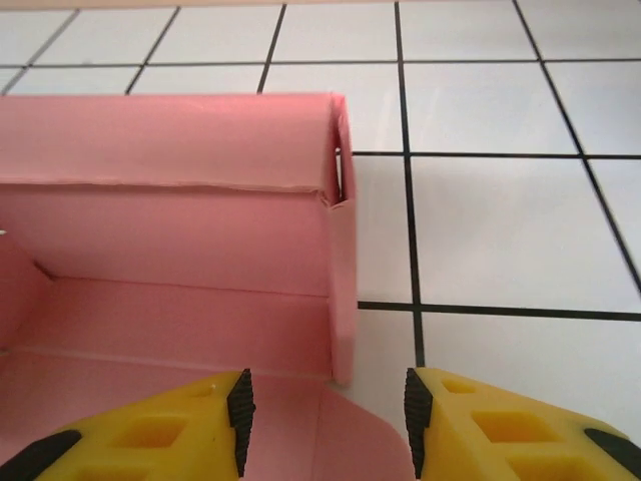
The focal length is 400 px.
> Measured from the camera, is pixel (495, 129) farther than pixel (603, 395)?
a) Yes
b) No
a
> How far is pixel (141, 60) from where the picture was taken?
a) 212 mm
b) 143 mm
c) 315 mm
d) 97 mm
c
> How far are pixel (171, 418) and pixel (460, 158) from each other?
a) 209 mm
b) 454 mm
a
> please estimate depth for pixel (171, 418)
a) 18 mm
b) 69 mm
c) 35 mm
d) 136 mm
b
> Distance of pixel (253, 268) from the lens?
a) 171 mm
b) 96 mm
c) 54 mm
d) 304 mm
a
